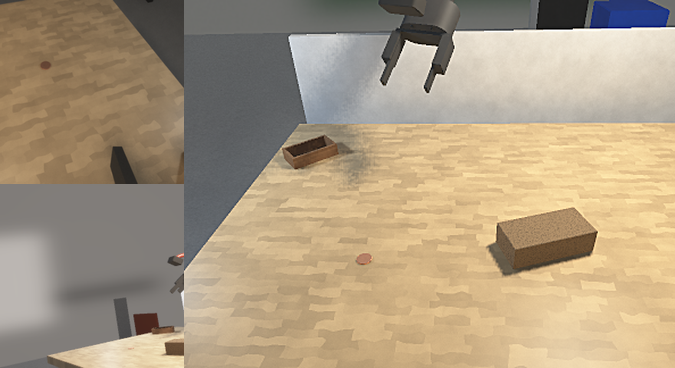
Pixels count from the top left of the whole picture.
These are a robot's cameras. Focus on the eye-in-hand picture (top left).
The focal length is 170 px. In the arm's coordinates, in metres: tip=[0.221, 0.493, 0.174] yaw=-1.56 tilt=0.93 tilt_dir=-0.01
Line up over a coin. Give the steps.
Coin: at (45, 65)
Going straight down, the gripper lands at: (57, 176)
Gap right in the image ≈ -0.030 m
Gap up in the image ≈ 0.203 m
Image right, in the arm's axes = (cos(yaw), sin(yaw)) = (cos(-1.56), sin(-1.56)) = (0.011, -1.000)
Image up, in the arm's axes = (-sin(yaw), cos(yaw)) = (1.000, 0.011)
Move = gap right · image right + gap up · image up = -0.030 · (0.011, -1.000) + 0.203 · (1.000, 0.011) = (0.203, 0.032) m
Goal = tip + move = (0.221, 0.493) + (0.203, 0.032) = (0.424, 0.525) m
Distance to move = √(0.203² + 0.032²) = 0.206 m
Lined up before the move (within 0.02 m)? 0.206 ≥ 0.02, so no
